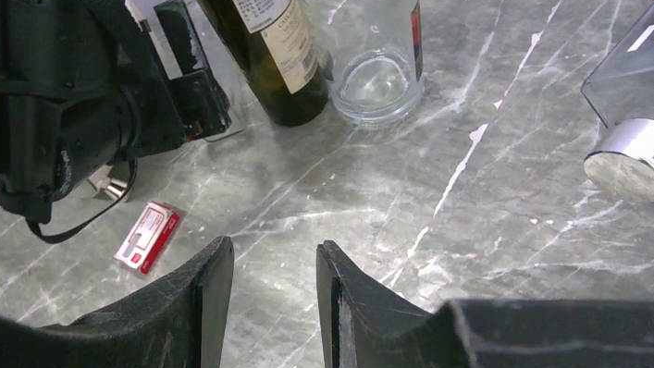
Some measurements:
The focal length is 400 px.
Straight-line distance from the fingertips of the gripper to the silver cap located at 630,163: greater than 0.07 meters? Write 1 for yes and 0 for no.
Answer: 1
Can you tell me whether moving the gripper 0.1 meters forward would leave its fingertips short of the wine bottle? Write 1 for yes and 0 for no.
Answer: 1
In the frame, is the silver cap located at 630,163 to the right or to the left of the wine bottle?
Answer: right
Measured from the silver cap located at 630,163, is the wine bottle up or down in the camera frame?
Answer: up
